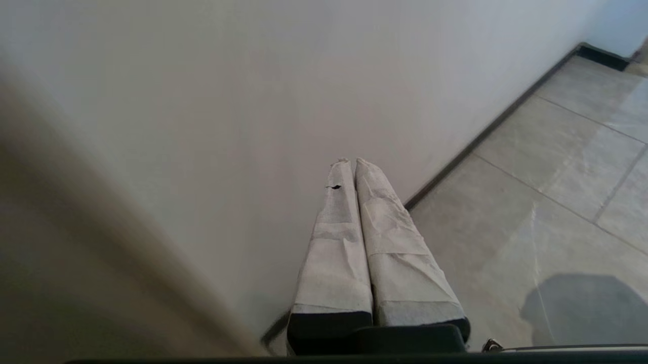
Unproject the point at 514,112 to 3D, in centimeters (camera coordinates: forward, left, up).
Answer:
(112.5, -65.5, 25.7)

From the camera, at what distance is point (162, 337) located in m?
0.45

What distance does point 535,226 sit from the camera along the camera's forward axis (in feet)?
2.79

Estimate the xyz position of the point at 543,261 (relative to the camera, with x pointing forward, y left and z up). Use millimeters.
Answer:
(793, -532, -178)

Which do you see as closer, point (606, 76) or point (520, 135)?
point (520, 135)

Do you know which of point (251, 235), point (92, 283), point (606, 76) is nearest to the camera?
point (92, 283)

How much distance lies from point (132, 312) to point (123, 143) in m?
0.23

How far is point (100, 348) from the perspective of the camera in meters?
0.39

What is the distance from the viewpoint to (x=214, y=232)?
0.39 meters

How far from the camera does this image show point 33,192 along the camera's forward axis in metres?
0.24

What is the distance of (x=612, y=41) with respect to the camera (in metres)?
1.22

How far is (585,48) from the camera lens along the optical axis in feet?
4.25

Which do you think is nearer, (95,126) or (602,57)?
(95,126)

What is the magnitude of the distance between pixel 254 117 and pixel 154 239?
0.16 metres

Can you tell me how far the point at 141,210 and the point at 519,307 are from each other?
2.555ft

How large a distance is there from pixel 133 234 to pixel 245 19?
218 millimetres

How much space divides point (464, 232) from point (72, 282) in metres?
0.81

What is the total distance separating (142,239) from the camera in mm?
323

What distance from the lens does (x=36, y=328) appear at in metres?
0.32

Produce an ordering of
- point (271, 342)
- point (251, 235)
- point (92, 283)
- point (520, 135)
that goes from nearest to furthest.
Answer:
point (92, 283)
point (251, 235)
point (271, 342)
point (520, 135)

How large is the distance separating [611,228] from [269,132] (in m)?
0.95

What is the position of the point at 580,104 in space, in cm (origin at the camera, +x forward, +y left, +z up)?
(113.7, -89.5, 28.9)
